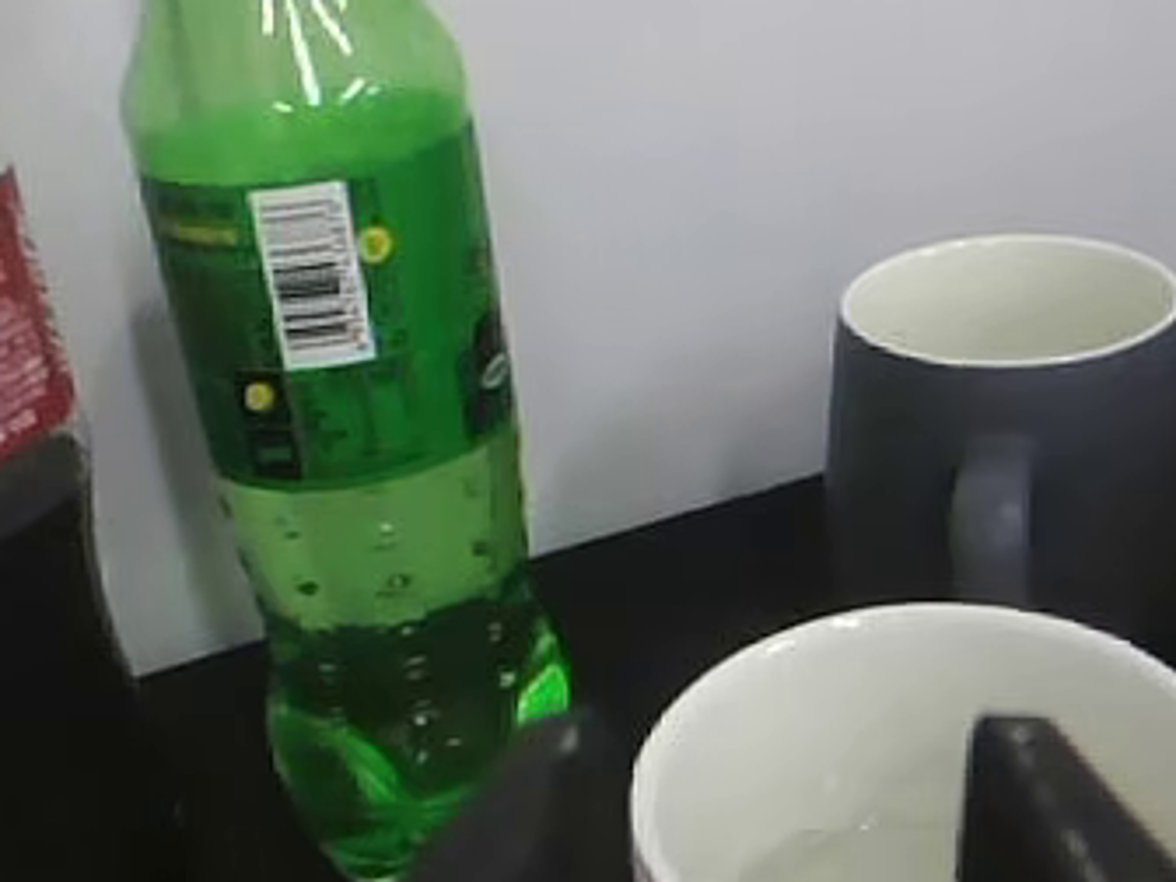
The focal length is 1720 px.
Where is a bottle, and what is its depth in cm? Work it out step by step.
Pixel: (299, 124)
Opposite edges: (165, 278), (483, 205)
Apparent size = √((483 − 165)² + (278 − 205)²) = 326 px
Physical size ≈ 5.8 cm
Depth = focal length × physical size / apparent size = 1720 × 5.8 / 326 = 30.6 cm
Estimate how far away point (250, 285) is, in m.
0.302
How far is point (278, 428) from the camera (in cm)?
31.3
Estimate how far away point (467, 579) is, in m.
0.337
